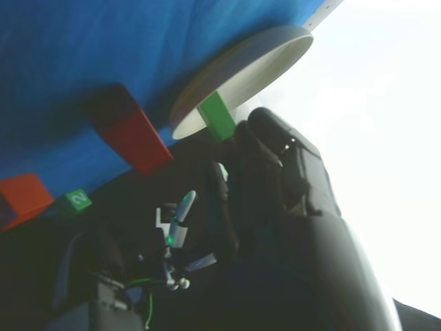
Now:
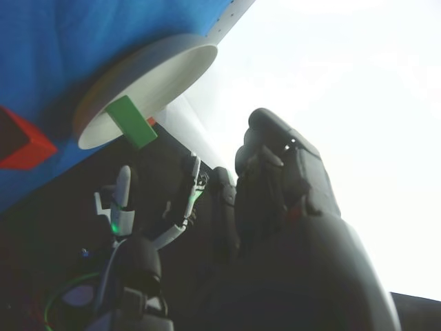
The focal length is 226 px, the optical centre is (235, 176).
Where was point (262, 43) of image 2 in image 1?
[353, 38]
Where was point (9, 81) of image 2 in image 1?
[139, 65]
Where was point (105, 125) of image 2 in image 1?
[193, 118]
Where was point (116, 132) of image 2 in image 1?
[201, 125]
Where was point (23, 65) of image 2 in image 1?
[155, 50]
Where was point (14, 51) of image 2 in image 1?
[153, 35]
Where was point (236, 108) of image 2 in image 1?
[311, 107]
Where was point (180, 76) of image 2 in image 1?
[265, 72]
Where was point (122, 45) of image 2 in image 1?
[232, 36]
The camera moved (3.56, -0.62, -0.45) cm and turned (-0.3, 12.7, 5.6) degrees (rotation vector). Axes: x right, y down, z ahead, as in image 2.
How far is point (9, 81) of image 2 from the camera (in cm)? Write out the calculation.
In image 1: (139, 65)
Lens distortion: too large to triangulate
Depth by eye ≈ 12.5 cm
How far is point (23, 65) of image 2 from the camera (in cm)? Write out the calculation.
In image 1: (155, 50)
Lens distortion: too large to triangulate
Depth by eye ≈ 12.2 cm
